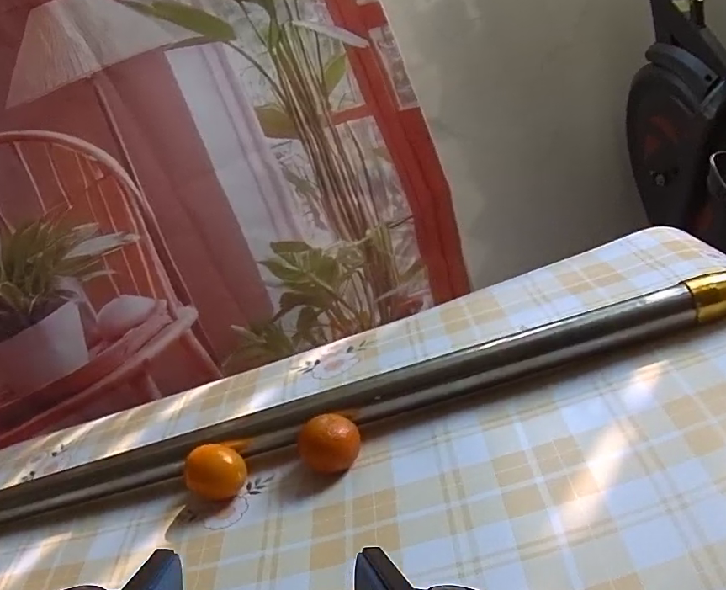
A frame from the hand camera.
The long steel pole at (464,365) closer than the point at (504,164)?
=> Yes
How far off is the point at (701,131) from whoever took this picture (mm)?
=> 946mm from the camera.
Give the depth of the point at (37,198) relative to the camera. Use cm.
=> The camera is 70.8cm from the point at (37,198).
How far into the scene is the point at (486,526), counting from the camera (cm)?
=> Maybe 28.9cm.
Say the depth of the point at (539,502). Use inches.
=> Its depth is about 11.5in.
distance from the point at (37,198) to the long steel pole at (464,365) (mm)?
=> That's roughly 589mm.
